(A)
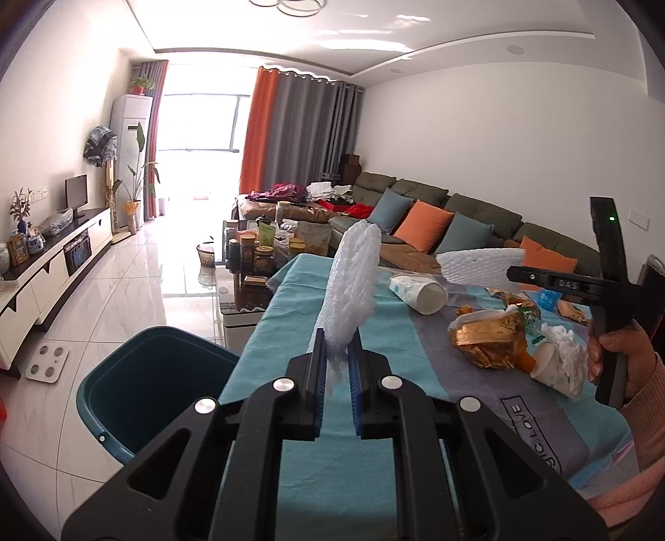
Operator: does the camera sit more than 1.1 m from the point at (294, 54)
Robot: Yes.
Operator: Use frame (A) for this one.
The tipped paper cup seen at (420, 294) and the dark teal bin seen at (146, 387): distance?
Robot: Approximately 0.42 m.
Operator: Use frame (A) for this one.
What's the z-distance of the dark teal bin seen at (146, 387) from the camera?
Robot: Approximately 0.23 m.
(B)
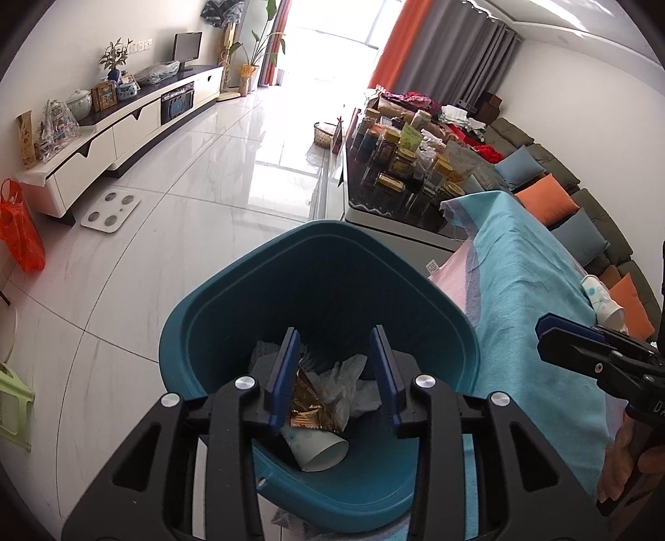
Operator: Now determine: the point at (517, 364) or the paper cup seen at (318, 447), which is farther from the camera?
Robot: The paper cup seen at (318, 447).
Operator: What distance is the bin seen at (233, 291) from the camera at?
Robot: Approximately 0.16 m.
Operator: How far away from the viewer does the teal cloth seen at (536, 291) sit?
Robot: Approximately 0.16 m.
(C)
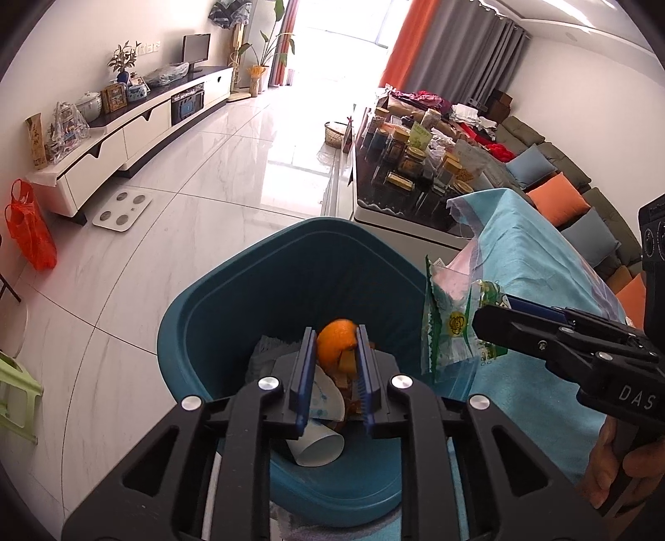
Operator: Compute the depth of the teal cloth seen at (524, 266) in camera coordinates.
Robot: Approximately 0.17 m.
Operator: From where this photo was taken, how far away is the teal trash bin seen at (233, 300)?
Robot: Approximately 0.17 m.
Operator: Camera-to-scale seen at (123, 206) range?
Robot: Approximately 0.90 m.
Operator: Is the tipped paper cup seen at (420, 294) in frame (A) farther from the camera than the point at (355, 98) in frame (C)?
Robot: No.
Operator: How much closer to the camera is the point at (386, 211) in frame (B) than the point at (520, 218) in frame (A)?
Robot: 0.70 m.
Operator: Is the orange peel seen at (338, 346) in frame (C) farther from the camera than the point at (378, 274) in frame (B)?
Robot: No.
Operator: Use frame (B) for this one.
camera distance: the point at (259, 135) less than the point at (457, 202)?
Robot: No.
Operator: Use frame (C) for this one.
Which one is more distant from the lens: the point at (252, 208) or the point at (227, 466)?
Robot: The point at (252, 208).
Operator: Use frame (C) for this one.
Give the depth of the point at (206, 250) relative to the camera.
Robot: Approximately 0.91 m.
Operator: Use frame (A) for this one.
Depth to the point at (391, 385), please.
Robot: Approximately 0.07 m.
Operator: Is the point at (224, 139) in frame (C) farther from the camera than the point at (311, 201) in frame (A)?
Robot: No.
